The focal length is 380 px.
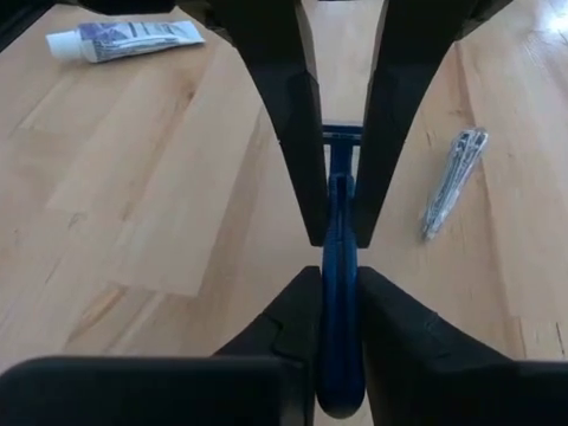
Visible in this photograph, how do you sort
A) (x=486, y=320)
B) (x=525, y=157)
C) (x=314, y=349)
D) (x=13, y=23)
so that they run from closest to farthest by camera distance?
(x=314, y=349), (x=486, y=320), (x=525, y=157), (x=13, y=23)

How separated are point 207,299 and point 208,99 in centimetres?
13.9

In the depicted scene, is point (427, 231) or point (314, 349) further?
point (427, 231)

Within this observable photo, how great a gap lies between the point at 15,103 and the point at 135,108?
7.5 cm

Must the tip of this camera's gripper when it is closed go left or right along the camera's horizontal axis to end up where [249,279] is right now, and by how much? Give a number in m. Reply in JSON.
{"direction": "left", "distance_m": 0.033}

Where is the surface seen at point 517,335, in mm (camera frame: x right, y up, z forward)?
(100, -53, 158)

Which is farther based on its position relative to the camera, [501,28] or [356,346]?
[501,28]

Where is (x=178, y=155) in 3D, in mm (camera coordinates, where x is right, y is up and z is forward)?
(-60, 33, 222)

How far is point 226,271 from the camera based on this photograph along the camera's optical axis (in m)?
0.178

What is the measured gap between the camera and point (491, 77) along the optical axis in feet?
0.887

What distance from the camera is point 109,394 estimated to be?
3.5 centimetres

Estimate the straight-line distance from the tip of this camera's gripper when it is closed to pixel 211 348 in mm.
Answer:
76

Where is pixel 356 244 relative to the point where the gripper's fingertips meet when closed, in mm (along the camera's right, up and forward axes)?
(5, 9, 7)

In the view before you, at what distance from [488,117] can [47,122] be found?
27.6cm

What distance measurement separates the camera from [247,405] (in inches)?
1.37

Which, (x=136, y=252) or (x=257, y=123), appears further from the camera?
(x=257, y=123)

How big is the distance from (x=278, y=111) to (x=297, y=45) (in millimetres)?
17

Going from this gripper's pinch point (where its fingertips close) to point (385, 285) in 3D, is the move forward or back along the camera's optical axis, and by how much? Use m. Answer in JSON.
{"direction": "back", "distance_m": 0.020}

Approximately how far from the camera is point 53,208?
20.0 centimetres

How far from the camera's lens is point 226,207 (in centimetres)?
20.0

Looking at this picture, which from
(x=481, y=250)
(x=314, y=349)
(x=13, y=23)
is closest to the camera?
(x=314, y=349)

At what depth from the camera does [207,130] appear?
0.769 feet

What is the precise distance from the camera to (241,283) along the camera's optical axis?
0.570ft

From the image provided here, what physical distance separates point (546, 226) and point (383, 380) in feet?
0.549

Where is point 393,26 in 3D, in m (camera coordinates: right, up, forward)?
(0.025, 0.043, 0.087)

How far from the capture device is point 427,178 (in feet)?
0.694

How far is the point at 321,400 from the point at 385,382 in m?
0.014
